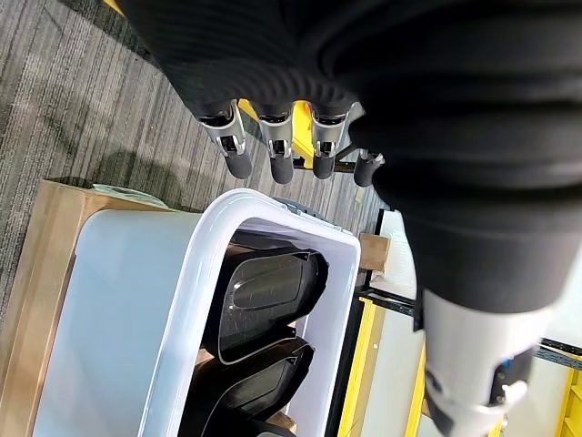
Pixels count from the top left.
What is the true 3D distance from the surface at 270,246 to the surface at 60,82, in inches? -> ~16.8 inches
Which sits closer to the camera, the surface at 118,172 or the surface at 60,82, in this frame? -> Going with the surface at 60,82.
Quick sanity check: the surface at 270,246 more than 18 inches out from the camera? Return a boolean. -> false
